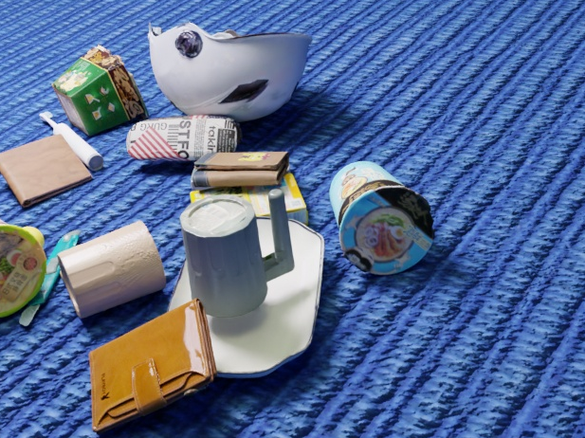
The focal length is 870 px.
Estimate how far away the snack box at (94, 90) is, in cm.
140.7
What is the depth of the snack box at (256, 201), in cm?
111.5
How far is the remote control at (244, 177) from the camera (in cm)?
120.0
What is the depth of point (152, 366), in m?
0.836
